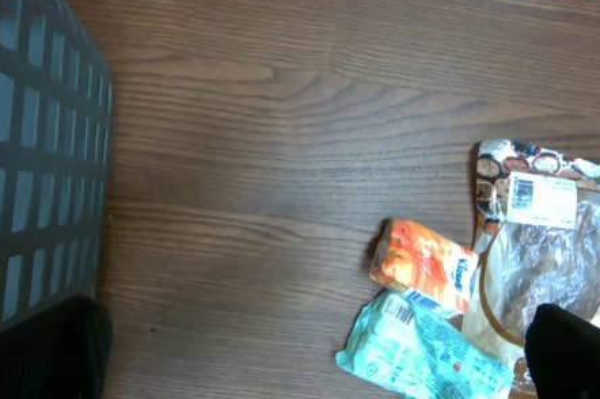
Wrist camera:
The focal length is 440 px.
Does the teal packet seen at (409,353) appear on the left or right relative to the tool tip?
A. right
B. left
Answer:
A
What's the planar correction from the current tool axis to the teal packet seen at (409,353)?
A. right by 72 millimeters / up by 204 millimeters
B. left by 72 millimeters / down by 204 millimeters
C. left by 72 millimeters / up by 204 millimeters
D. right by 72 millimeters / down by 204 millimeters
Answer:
D
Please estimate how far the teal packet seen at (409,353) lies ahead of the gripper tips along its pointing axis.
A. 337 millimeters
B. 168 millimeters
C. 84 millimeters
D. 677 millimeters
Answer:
B
